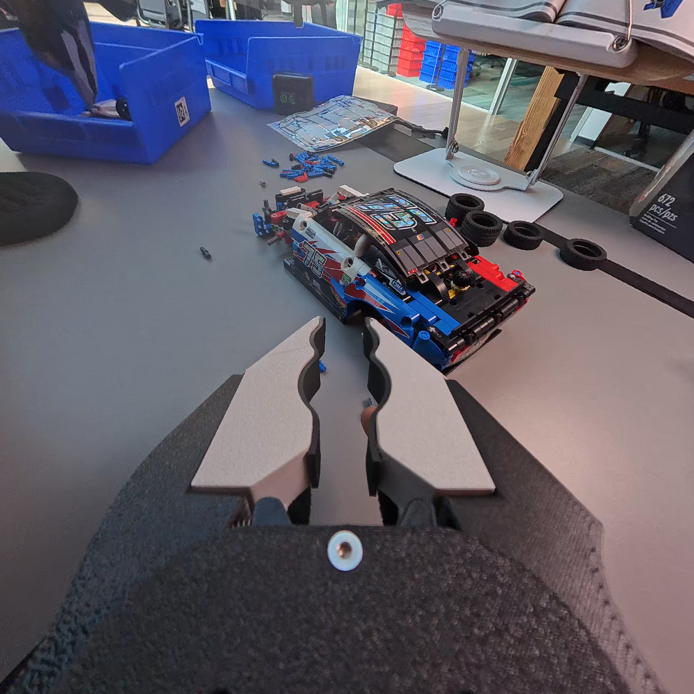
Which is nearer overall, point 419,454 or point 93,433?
point 419,454

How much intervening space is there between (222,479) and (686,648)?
0.749ft

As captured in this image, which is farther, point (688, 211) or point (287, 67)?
point (287, 67)

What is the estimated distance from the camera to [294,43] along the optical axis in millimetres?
549

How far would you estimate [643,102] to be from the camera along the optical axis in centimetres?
111.3

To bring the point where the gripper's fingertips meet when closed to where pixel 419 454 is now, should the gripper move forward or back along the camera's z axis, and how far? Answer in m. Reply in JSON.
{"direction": "back", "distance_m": 0.083}

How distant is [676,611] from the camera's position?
0.14 m

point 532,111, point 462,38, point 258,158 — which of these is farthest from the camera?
point 532,111

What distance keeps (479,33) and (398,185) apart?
0.17 m

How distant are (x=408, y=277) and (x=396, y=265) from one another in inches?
0.46

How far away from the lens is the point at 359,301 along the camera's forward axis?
240 mm

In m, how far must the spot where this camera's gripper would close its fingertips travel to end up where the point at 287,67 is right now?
0.69

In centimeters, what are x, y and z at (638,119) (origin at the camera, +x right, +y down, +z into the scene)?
(113.8, -88.8, 113.8)

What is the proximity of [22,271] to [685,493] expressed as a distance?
52.8cm

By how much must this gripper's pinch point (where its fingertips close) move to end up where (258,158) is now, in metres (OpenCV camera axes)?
(-0.135, -0.275, 0.294)

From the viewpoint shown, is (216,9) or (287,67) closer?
(287,67)

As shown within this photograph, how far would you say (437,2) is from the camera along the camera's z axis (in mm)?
330

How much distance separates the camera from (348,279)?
0.760 ft

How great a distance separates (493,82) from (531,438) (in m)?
5.72

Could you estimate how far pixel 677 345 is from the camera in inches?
10.26

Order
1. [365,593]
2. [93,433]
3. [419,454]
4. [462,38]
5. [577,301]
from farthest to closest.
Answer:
[462,38]
[577,301]
[93,433]
[419,454]
[365,593]

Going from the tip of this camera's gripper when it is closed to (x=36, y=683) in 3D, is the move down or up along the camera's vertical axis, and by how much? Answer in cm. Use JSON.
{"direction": "down", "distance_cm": 6.0}

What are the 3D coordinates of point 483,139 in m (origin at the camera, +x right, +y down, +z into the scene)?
(1.273, -1.929, 2.709)

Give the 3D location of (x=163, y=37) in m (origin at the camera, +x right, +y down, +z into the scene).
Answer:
(-0.314, -0.530, 0.499)

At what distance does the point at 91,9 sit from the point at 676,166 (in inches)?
222.01

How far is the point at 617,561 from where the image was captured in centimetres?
15.6

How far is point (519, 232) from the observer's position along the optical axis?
1.172 ft
